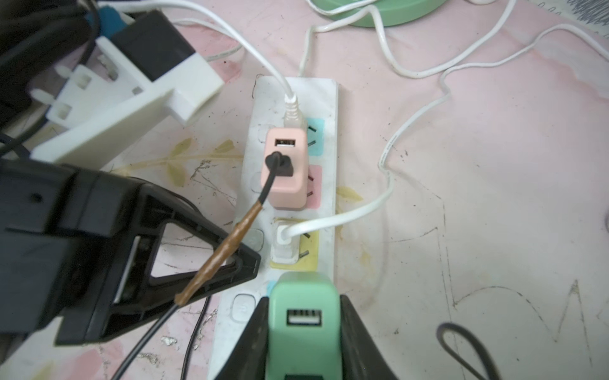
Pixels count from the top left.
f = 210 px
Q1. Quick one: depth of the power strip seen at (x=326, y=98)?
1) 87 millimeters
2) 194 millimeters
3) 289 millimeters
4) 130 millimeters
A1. 2) 194 millimeters

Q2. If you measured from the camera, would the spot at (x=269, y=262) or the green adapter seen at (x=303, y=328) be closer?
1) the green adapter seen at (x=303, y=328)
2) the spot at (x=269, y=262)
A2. 1) the green adapter seen at (x=303, y=328)

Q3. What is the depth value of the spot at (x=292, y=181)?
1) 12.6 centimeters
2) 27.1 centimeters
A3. 1) 12.6 centimeters

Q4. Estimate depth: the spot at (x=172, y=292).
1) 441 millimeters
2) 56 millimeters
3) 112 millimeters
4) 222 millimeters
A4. 3) 112 millimeters

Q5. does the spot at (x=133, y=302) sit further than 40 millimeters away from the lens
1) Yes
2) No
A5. 1) Yes

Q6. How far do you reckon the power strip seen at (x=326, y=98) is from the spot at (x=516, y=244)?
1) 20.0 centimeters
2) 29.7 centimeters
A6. 1) 20.0 centimeters

